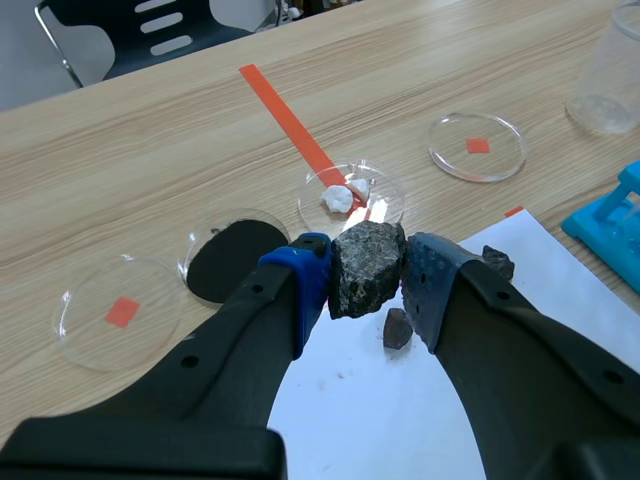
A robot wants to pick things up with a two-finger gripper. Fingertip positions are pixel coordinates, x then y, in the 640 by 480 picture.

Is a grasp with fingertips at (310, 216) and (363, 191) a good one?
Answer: No

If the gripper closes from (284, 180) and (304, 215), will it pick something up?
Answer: No

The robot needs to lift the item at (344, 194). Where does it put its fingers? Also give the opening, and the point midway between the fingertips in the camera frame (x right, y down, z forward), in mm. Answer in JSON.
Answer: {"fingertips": [[308, 181], [366, 229]], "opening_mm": 70, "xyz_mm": [10, -36, 327]}

